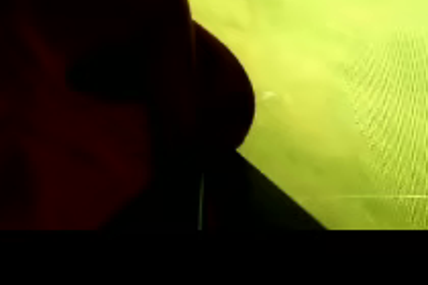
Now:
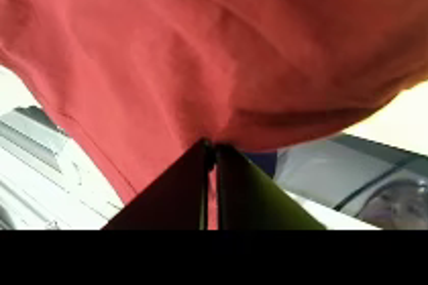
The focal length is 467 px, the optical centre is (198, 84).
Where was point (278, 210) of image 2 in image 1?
on the gripper
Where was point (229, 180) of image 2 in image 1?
on the gripper
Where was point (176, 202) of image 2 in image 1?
on the gripper
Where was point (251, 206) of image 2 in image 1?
on the gripper
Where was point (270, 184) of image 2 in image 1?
on the gripper
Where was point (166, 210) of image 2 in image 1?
on the gripper
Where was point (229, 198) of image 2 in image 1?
on the gripper
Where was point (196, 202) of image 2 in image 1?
on the gripper
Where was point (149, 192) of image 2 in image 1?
on the gripper
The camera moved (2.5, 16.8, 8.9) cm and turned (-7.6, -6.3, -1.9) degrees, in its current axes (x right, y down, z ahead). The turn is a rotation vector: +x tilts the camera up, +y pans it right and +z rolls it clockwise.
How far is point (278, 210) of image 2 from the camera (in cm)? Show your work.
In image 1: it moves with the camera, so can't triangulate
Depth by eye ≈ 10.5 cm
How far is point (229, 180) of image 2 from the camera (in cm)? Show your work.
In image 1: it moves with the camera, so can't triangulate
Depth by eye ≈ 12.6 cm
